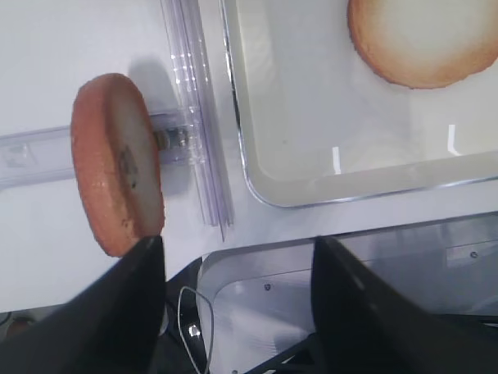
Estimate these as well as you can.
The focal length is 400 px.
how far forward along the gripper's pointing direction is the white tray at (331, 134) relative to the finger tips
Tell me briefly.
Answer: Roughly 153 millimeters ahead of the tips.
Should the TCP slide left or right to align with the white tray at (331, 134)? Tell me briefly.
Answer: The white tray at (331, 134)? right.
